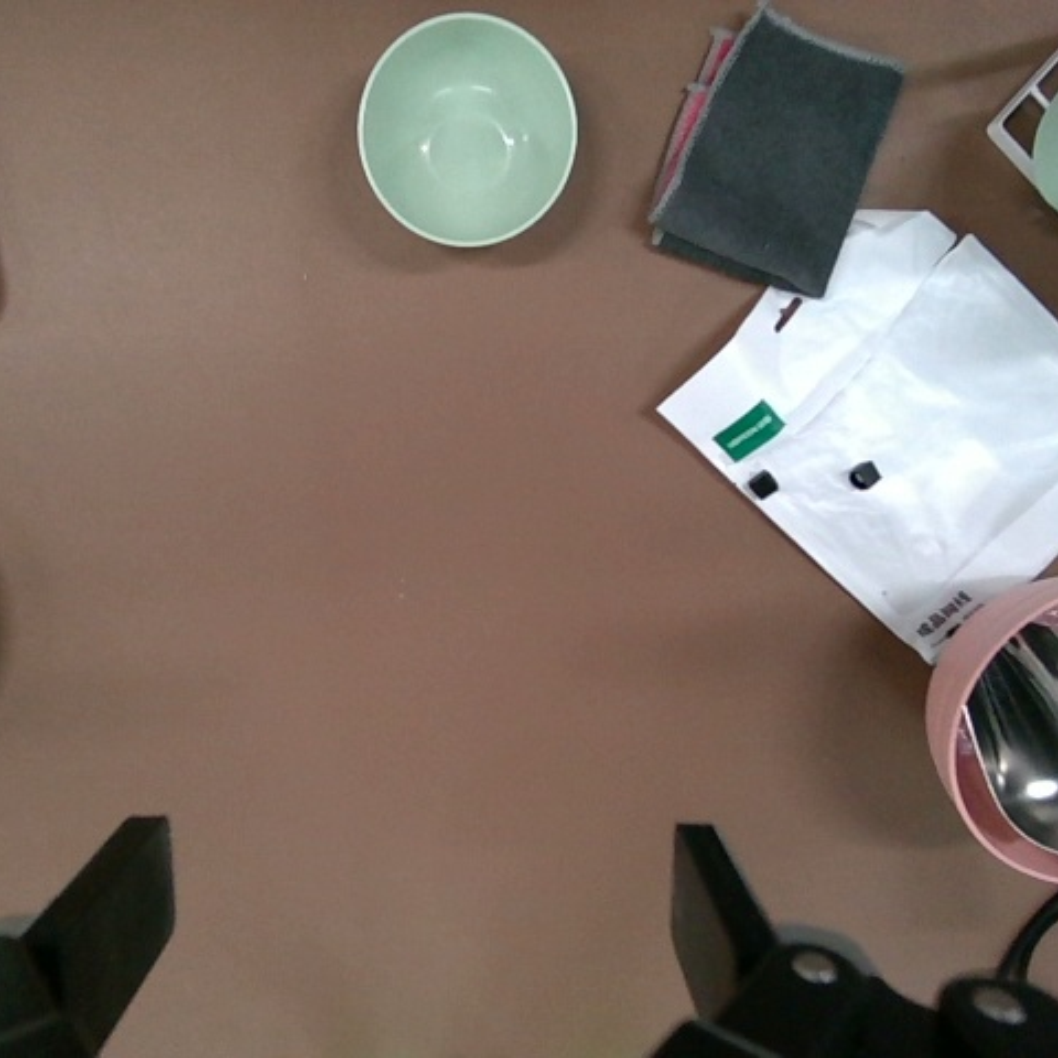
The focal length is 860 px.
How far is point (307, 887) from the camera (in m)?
0.62
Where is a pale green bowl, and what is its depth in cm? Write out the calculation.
Pixel: (468, 120)
Endpoints: (358, 130), (576, 130)
Apparent size = 576 - 358 = 218 px
Actual size ≈ 12.1 cm
Depth = focal length * actual size / apparent size = 860 * 12.1 / 218 = 47.7 cm
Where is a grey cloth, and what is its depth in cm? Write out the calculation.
Pixel: (757, 203)
Endpoints: (699, 121), (863, 184)
Apparent size = sqrt((863 - 699)^2 + (184 - 121)^2) = 176 px
Actual size ≈ 10.8 cm
Depth = focal length * actual size / apparent size = 860 * 10.8 / 176 = 52.8 cm
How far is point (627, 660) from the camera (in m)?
0.59
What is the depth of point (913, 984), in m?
0.65
